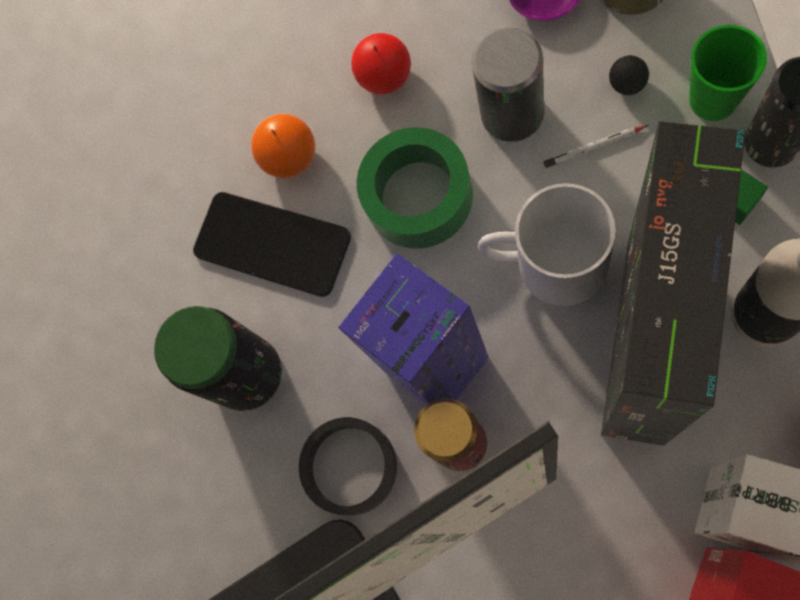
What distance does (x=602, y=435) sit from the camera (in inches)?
35.01

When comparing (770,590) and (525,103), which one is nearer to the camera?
(770,590)

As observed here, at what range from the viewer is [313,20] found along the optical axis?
104.7 centimetres

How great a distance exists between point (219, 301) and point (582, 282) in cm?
38.0

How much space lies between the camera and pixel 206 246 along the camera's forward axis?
3.259ft

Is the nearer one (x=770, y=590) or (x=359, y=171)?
(x=770, y=590)

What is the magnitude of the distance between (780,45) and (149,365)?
58.23 inches

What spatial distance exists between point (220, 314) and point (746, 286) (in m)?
0.466

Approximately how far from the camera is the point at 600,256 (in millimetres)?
928

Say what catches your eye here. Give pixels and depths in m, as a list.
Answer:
- mug (559, 243): 0.938 m
- phone (272, 243): 0.982 m

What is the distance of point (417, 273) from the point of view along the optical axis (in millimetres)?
727

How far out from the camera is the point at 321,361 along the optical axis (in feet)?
3.123

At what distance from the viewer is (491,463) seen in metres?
0.417

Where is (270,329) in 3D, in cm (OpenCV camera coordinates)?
(-13.4, 3.0, 96.9)

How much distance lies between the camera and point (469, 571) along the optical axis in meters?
0.881

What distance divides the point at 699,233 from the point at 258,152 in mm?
489

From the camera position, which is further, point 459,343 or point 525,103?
point 525,103

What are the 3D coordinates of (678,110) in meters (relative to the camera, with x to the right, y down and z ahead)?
(0.283, -0.193, 0.956)
